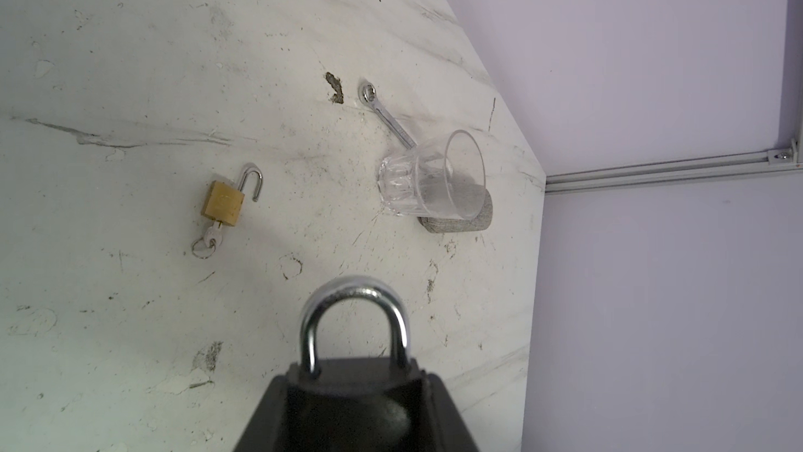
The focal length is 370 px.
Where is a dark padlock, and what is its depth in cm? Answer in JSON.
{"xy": [354, 400], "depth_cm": 8.4}
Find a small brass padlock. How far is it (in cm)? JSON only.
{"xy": [222, 205], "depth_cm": 26.5}
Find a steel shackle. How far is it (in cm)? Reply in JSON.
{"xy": [379, 291], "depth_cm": 9.8}
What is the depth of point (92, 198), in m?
0.218
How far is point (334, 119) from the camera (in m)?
0.367
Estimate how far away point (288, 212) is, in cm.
31.8
